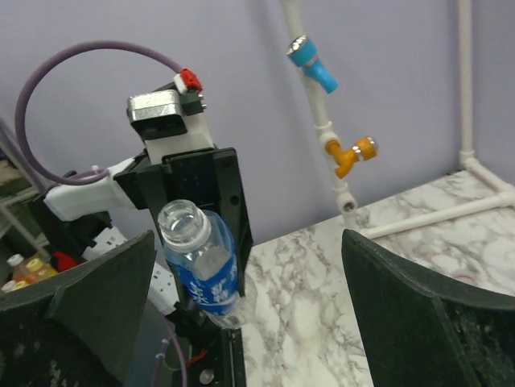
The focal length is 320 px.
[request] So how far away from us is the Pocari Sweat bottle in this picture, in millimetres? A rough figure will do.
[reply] About 208 millimetres
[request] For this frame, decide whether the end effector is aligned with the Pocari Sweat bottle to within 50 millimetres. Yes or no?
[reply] No
